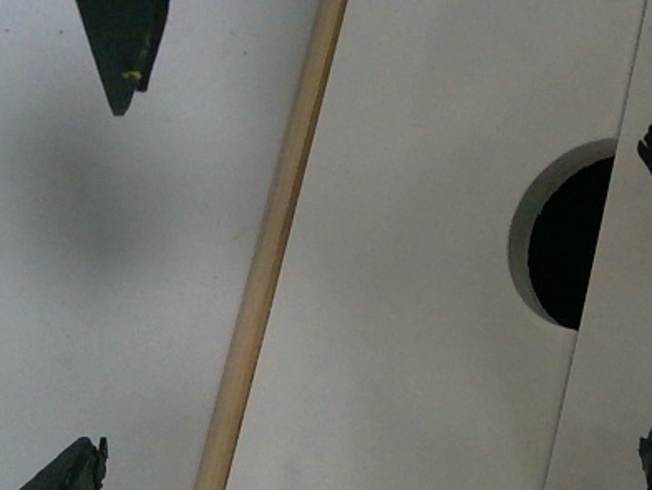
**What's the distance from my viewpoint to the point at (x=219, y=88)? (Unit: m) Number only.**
0.217

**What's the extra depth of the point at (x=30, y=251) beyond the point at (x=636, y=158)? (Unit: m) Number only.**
0.060

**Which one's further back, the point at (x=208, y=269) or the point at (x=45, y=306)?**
point at (x=208, y=269)

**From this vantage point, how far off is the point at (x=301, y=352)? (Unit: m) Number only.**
0.199

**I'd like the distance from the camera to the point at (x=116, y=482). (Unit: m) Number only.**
0.196

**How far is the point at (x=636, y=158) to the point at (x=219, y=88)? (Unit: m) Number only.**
0.137

